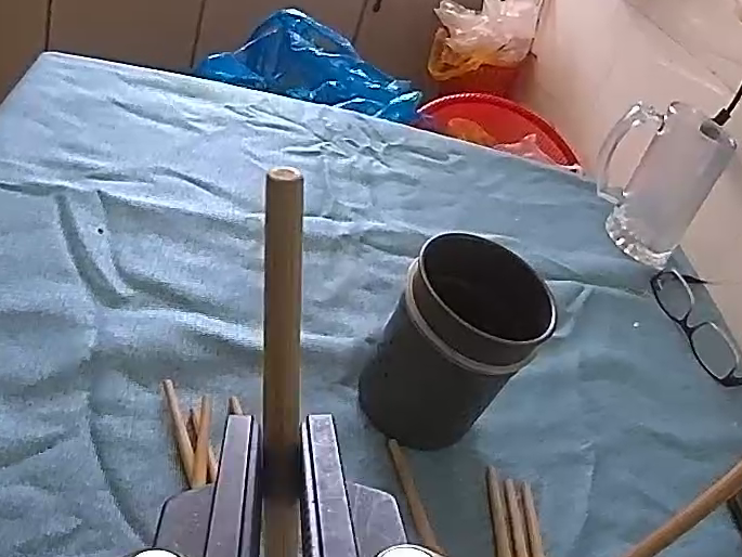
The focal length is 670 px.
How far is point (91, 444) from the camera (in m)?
0.319
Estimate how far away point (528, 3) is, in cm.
119.6
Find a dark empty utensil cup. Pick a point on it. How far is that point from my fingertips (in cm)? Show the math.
Where the fingertips would meet: pixel (279, 436), depth ≈ 13.1 cm
Dark empty utensil cup: pixel (455, 341), depth ≈ 31.4 cm
Forward = object depth − fingertip depth = 31.4 − 13.1 = 18.3 cm
Right of the fingertips ≈ 8.5 cm
Down from the fingertips ≈ 0.3 cm
Distance = √(forward² + right² + down²) = √(18.3² + 8.5² + 0.3²) = 20.2 cm
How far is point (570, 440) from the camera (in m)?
0.401
